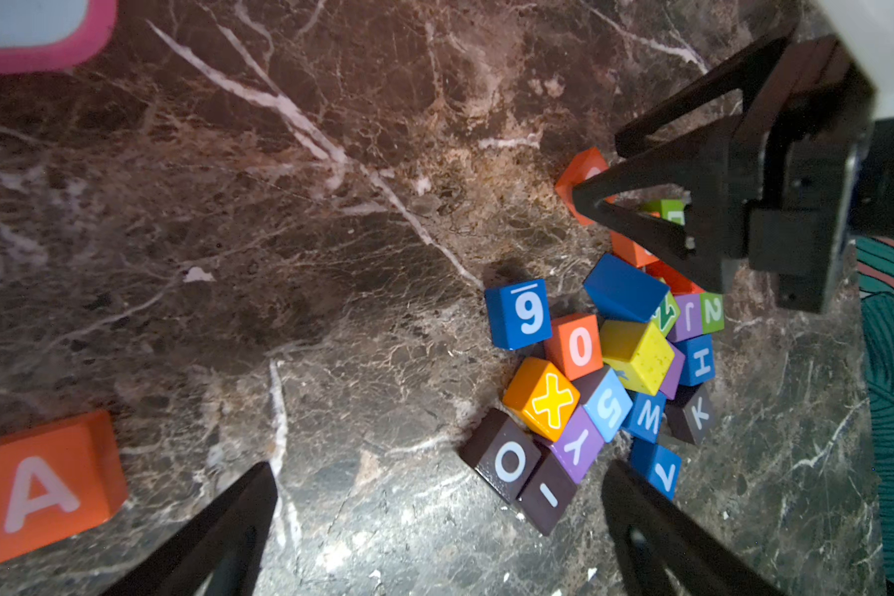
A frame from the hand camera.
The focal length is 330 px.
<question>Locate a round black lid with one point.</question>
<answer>round black lid not found</answer>
